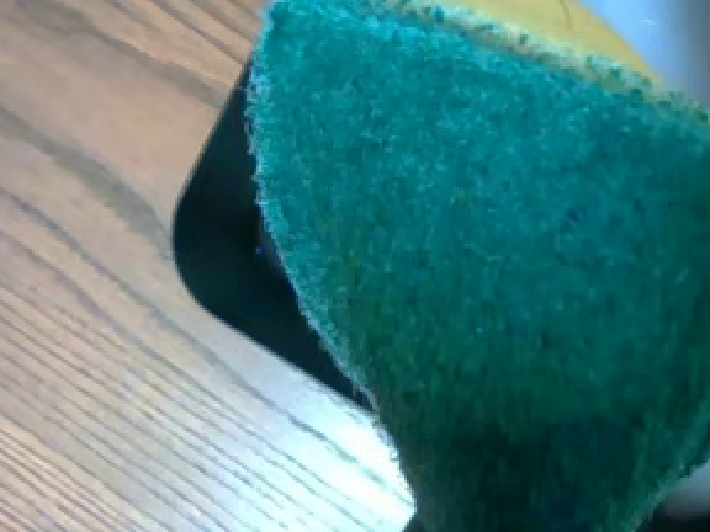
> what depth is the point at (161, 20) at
27.5cm
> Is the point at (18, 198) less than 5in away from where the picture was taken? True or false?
False
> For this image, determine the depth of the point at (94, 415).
30.2cm
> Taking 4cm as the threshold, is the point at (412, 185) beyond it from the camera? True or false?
True
